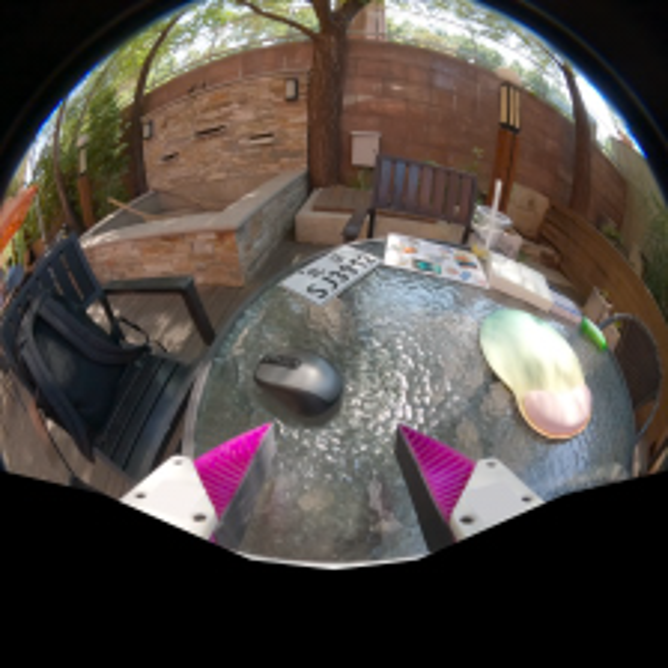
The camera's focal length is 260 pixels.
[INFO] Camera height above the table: 0.228 metres
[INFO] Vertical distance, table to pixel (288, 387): 0.027 metres
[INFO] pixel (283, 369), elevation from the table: 0.029 metres
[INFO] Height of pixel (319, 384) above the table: 0.031 metres
